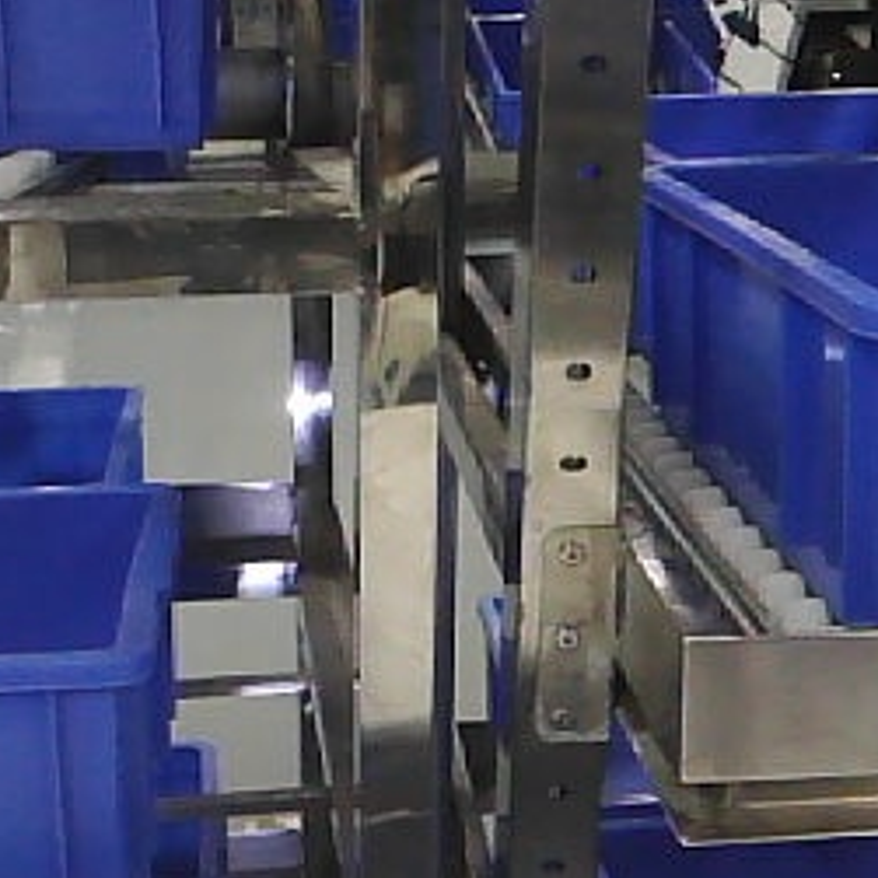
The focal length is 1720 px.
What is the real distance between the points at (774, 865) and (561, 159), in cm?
77.4
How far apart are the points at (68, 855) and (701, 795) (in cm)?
32.0
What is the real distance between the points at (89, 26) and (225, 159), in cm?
34.1
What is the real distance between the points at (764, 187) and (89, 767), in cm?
60.0
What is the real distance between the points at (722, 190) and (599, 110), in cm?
39.5
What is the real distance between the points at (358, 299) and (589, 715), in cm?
27.3
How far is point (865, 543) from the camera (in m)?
0.774
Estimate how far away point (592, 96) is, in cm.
77.1
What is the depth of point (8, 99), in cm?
112.0
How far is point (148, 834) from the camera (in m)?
0.904
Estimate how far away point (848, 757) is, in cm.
77.2
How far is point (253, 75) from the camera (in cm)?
146.0
